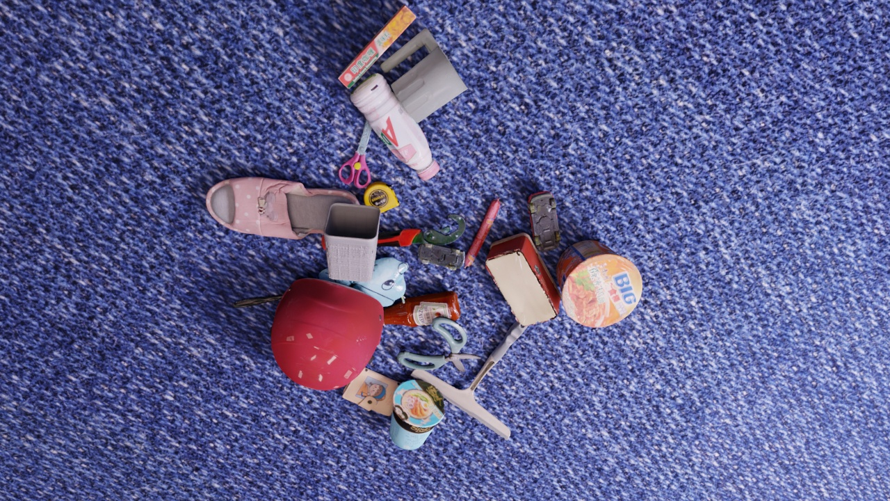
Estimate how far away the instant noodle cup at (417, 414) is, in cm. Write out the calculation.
Edges: (415, 379), (415, 449)
Actual span ≈ 14.4 cm
Apparent span = 449 - 379 = 70 px
Focal length ≈ 640 px
Distance = focal length * actual span / apparent span = 640 * 14.4 / 70 = 131.7 cm
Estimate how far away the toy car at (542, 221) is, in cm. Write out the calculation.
Edges: (539, 191), (549, 250)
Actual span ≈ 11.3 cm
Apparent span = sqrt((549 - 539)^2 + (250 - 191)^2) = 60 px
Distance = focal length * actual span / apparent span = 640 * 11.3 / 60 = 120.5 cm
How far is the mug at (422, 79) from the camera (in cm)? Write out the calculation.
Edges: (401, 46), (442, 106)
Actual span ≈ 12.1 cm
Apparent span = sqrt((442 - 401)^2 + (106 - 46)^2) = 73 px
Distance = focal length * actual span / apparent span = 640 * 12.1 / 73 = 106.1 cm
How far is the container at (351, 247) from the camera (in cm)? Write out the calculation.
Edges: (352, 204), (353, 281)
Actual span ≈ 13.7 cm
Apparent span = sqrt((353 - 352)^2 + (281 - 204)^2) = 77 px
Distance = focal length * actual span / apparent span = 640 * 13.7 / 77 = 113.9 cm
